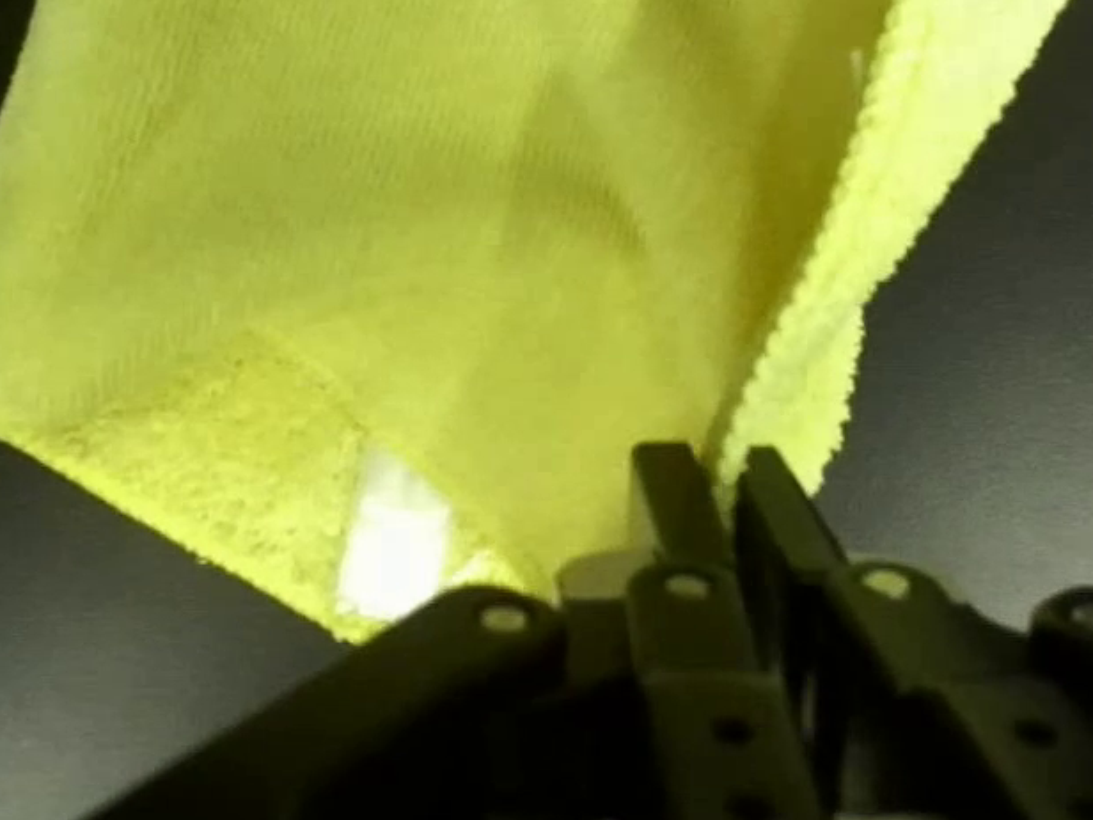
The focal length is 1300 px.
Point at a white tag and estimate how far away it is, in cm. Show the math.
Pixel: (396, 536)
Opposite edges: (349, 530), (449, 553)
Apparent size = √((449 - 349)² + (553 - 530)²) = 103 px
Actual size ≈ 1.9 cm
Distance from the camera = focal length · actual size / apparent size = 1300 · 1.9 / 103 = 24.0 cm
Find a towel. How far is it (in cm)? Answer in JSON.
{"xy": [396, 112], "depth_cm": 21.8}
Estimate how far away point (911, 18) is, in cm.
15.5
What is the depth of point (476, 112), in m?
0.22
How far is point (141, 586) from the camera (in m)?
0.26
